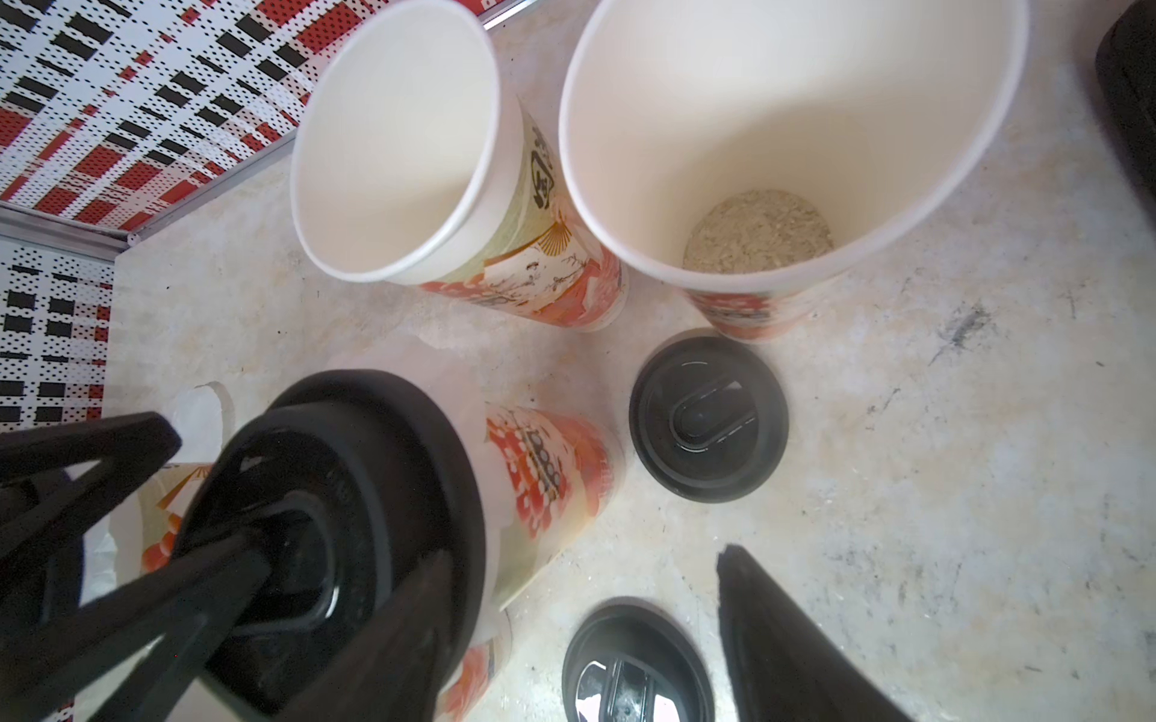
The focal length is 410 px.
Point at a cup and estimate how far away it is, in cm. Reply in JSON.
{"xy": [712, 106], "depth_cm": 14.0}
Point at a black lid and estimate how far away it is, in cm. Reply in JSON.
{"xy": [708, 404], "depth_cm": 22.8}
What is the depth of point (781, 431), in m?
0.219
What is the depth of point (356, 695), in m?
0.058
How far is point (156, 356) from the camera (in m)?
0.503
